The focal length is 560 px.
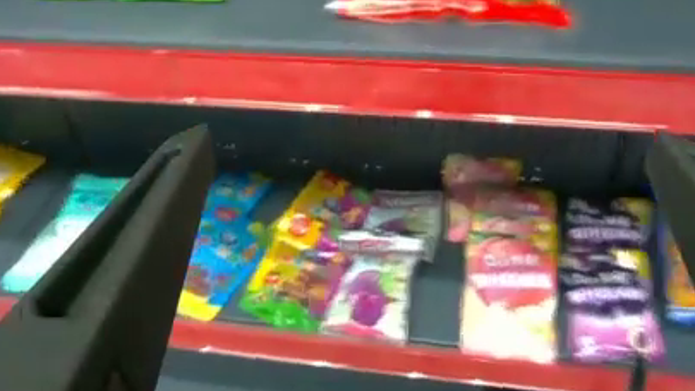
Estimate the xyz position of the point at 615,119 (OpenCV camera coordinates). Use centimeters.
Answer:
(18.5, -5.2, 37.3)

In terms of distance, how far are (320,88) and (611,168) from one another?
0.549m

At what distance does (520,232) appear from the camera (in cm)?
73.1

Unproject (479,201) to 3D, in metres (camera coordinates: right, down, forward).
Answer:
(0.190, 0.009, 0.791)

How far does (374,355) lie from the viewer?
26.92 inches

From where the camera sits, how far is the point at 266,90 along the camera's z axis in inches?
16.36

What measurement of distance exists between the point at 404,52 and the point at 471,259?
0.385 meters

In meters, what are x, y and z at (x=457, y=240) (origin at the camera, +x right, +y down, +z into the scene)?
(0.153, 0.063, 0.765)

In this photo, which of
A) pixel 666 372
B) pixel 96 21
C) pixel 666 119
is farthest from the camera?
pixel 666 372

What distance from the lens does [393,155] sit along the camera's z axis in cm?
85.5

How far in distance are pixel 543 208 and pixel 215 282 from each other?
45.2cm

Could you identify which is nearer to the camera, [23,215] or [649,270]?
[649,270]

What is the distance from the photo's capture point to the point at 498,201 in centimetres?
78.5

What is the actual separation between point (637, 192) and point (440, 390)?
1.581 ft

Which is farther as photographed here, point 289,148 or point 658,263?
point 289,148

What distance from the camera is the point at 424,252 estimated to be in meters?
0.741

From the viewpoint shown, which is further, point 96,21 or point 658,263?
point 658,263

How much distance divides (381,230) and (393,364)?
0.177 meters

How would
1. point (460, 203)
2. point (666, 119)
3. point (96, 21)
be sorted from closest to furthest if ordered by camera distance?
1. point (666, 119)
2. point (96, 21)
3. point (460, 203)

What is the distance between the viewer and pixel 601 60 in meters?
0.370

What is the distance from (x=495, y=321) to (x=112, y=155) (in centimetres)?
66.6

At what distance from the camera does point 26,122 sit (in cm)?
96.4

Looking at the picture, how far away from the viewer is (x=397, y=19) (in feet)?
1.397
